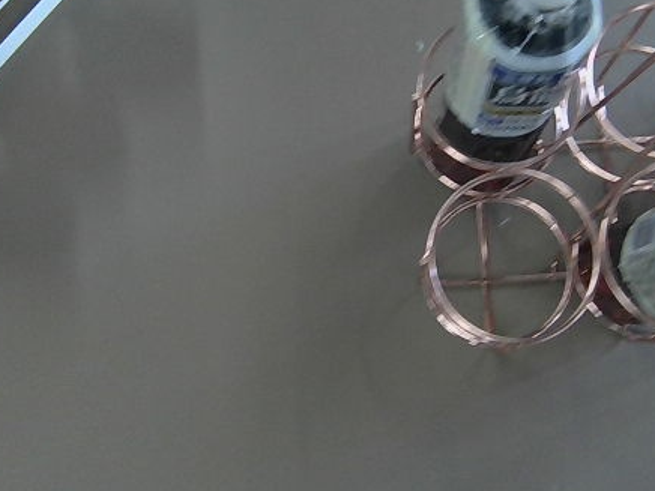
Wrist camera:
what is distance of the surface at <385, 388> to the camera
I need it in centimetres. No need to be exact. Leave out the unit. 44
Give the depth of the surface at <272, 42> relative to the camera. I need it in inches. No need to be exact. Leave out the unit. 19
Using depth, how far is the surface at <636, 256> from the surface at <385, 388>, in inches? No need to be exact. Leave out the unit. 7
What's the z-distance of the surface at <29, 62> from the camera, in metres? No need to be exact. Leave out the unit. 0.51
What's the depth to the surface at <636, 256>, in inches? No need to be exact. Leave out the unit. 13
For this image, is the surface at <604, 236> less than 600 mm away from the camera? Yes.
